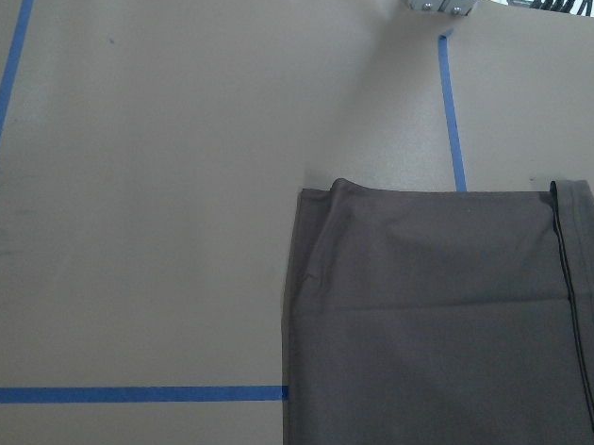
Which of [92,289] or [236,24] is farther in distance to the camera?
[236,24]

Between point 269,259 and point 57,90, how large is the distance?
23.0 centimetres

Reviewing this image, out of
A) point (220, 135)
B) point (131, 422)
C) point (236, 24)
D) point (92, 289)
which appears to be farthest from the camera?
point (236, 24)

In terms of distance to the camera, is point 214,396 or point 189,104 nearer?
point 214,396

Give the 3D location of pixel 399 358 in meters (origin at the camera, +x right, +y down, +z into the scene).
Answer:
(0.079, 0.106, 0.340)

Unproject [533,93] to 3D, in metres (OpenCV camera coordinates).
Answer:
(0.244, -0.133, 0.453)

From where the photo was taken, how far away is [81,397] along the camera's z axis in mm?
300

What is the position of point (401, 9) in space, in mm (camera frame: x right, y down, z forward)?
(109, -223, 461)

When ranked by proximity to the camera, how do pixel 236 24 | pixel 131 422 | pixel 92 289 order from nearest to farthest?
pixel 131 422
pixel 92 289
pixel 236 24

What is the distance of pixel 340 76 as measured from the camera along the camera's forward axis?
1.385ft

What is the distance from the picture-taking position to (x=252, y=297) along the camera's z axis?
341 mm

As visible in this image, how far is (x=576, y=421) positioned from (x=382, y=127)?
29.2cm

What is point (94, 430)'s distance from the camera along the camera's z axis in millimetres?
295

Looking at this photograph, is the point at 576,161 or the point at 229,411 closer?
the point at 229,411

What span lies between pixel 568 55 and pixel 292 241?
1.242 feet

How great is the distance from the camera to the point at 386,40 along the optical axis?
445 mm

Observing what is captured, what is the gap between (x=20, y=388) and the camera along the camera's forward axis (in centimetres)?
29.6

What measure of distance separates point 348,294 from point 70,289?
0.210 metres

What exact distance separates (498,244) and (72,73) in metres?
0.401

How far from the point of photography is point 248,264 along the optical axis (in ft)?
1.144

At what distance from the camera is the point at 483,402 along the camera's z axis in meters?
0.339

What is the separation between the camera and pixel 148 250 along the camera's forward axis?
0.340 metres

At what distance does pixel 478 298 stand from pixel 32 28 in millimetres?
453
